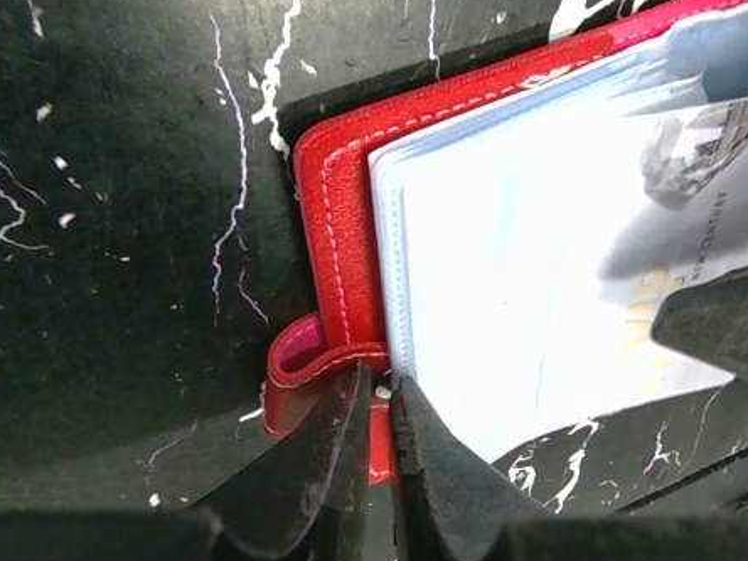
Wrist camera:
The separation between the fingertips and the card holder @ (x=332, y=337) measures 1.7 centimeters.
